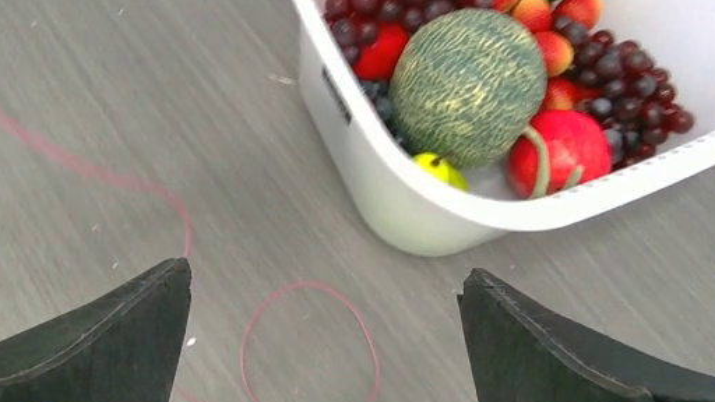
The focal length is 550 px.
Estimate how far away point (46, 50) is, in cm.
46.3
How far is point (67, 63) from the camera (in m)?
0.461
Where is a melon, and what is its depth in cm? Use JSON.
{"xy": [468, 81], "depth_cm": 37.3}
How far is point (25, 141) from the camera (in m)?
0.427
